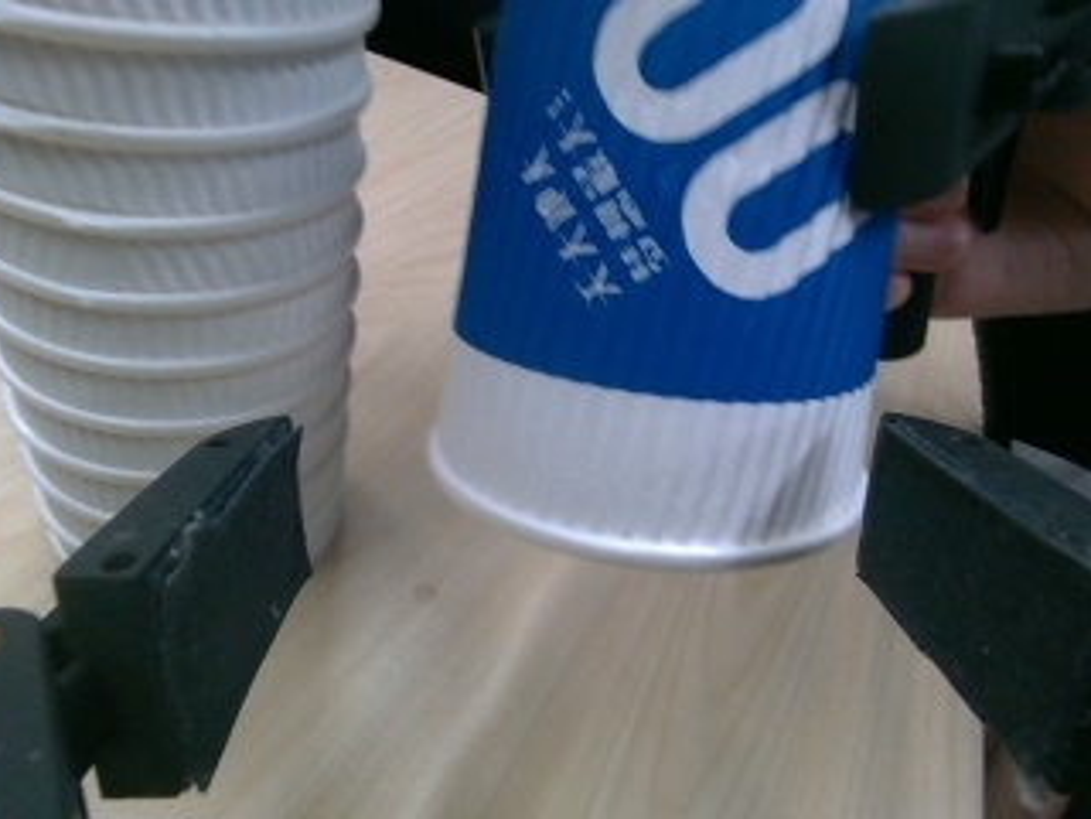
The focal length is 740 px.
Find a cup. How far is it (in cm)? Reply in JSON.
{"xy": [649, 435], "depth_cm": 10.1}
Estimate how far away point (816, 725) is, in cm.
19.6
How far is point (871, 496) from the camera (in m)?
0.101
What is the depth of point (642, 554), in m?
0.104
